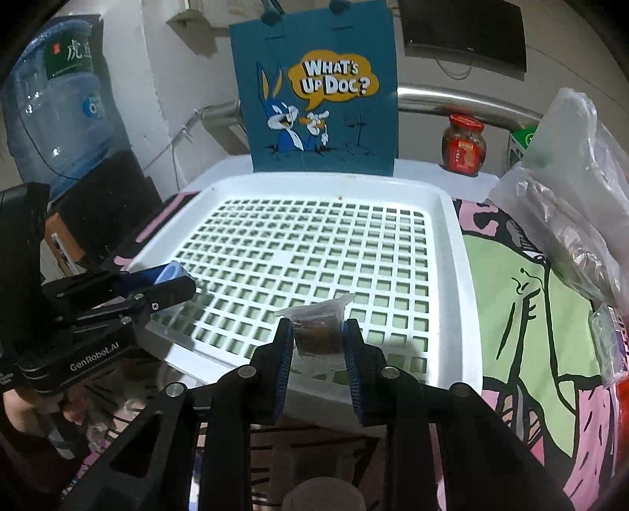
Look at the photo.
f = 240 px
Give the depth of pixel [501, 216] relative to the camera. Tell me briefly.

Pixel [501, 216] has a depth from the camera of 25 cm.

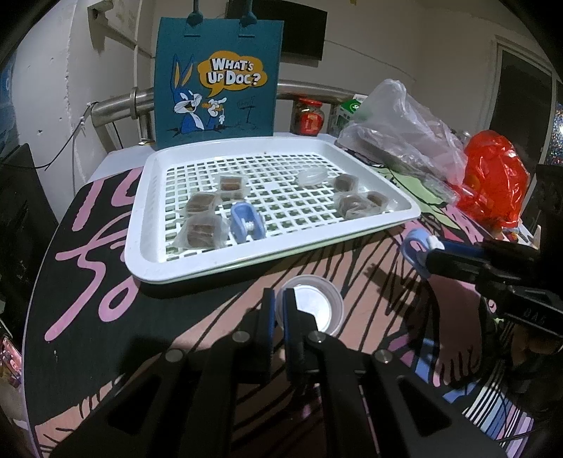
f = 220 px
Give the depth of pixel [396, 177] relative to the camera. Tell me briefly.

Pixel [396, 177] has a depth from the camera of 39 cm.

